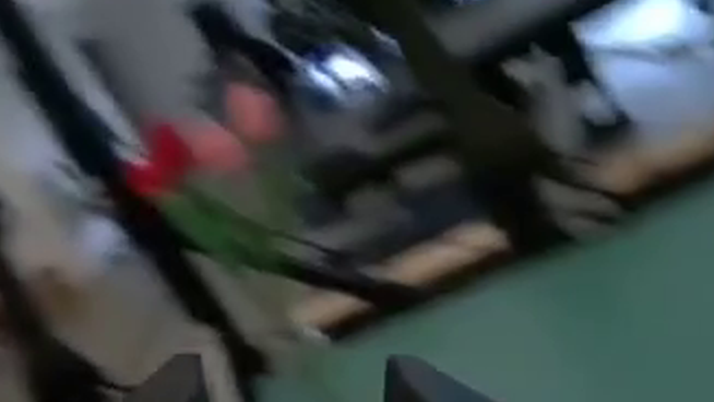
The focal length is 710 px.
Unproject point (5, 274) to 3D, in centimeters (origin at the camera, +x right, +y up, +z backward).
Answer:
(-44.4, -9.1, -83.6)

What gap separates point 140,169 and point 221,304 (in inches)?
9.15

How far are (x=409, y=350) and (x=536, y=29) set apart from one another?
67.3 centimetres

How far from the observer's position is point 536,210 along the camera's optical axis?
786 mm

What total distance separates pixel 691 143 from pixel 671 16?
10.291 feet

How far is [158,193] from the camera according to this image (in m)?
0.65

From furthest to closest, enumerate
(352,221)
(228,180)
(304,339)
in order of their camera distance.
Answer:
(352,221) > (304,339) > (228,180)

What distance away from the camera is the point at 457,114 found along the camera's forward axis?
746mm

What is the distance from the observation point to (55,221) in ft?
17.78

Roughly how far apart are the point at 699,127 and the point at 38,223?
5.30 m

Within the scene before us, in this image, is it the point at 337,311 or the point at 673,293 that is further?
the point at 337,311

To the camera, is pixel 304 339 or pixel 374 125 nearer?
pixel 304 339

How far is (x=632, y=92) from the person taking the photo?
11.368ft

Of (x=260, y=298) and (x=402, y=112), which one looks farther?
(x=402, y=112)

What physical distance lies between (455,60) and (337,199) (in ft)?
1.98

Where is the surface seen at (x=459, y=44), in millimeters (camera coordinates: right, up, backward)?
(166, 263, -1283)

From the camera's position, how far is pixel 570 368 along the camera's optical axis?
0.61 metres

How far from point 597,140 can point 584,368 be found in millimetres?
2714

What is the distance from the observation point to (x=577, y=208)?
79.2 cm

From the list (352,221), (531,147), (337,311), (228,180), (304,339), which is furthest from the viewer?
(352,221)

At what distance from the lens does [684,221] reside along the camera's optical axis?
0.71 metres

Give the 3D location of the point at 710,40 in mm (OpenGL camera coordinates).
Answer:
(1500, 682, -3447)

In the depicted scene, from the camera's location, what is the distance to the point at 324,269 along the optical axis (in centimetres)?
79.3
